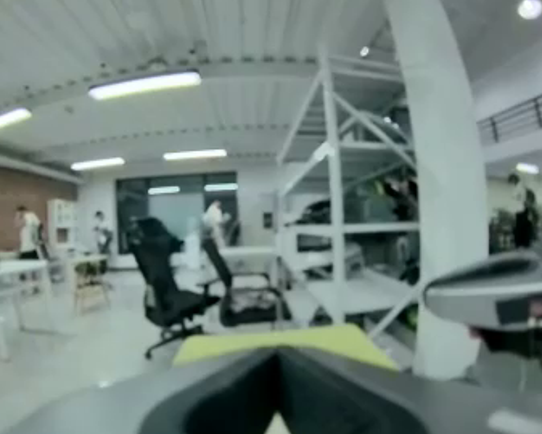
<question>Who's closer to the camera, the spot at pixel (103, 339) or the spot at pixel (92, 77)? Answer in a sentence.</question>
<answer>The spot at pixel (103, 339) is nearer the lens.</answer>
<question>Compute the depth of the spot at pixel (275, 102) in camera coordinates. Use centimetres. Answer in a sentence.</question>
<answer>The camera is 350 cm from the spot at pixel (275, 102).</answer>
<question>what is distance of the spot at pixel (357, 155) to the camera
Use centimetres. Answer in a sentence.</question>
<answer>I'd say 133 cm.</answer>
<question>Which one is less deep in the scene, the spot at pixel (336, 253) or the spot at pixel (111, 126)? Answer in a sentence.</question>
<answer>The spot at pixel (336, 253) is nearer the lens.</answer>
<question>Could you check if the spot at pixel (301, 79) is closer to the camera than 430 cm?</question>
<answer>Yes</answer>
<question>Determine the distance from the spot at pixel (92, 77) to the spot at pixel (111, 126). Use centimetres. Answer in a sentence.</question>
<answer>They're about 152 cm apart.</answer>
